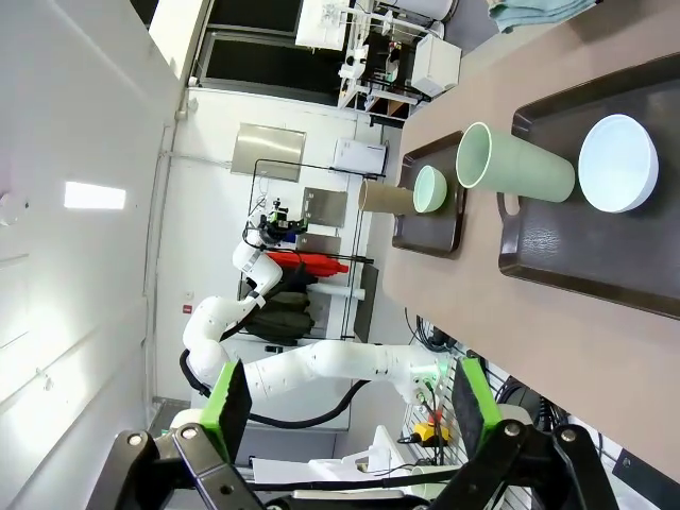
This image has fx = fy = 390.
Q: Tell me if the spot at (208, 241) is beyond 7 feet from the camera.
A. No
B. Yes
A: B
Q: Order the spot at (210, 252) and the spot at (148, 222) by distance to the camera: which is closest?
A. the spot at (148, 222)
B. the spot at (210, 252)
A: A
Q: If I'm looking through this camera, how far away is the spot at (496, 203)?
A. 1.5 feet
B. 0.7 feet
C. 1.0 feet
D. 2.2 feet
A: D
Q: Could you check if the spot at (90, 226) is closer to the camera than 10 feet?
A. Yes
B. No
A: A
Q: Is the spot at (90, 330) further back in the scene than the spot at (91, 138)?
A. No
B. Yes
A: B
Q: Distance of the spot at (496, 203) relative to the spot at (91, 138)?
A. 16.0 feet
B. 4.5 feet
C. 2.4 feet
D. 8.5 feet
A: D
